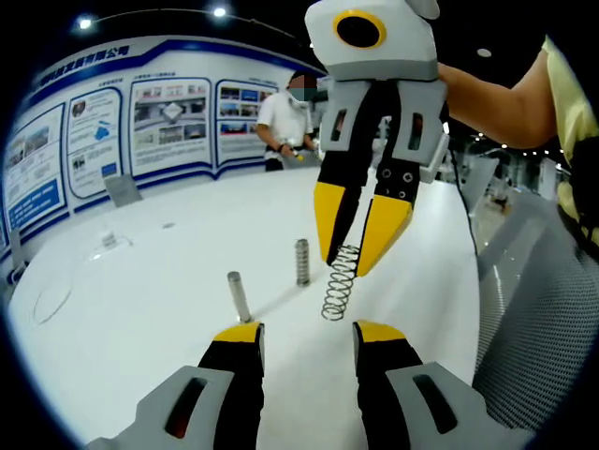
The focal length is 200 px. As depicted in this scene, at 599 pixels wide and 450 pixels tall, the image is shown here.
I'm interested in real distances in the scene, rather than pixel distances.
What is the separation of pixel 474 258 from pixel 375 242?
339 millimetres

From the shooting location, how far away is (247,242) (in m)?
0.34

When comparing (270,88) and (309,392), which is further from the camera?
(270,88)

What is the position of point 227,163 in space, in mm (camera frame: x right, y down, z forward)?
(-924, -800, 2166)

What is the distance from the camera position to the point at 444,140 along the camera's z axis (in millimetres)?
80

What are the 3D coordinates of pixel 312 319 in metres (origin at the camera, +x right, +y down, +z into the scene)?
(0.007, 0.090, 0.187)

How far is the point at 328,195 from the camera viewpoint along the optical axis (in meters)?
0.11

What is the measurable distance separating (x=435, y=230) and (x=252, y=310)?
426mm

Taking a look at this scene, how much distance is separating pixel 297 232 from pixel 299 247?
6.54 inches

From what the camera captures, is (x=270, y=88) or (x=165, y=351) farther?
(x=270, y=88)

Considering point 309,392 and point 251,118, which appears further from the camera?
point 251,118

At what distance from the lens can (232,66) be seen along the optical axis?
1.67m

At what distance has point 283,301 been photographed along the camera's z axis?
0.691ft

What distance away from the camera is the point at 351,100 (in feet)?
0.36

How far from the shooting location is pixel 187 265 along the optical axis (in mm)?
266

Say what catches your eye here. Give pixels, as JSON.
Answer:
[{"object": "spring", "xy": [338, 284]}]

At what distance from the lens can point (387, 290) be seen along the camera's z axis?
0.735 ft

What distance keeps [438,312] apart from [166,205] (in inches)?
31.80
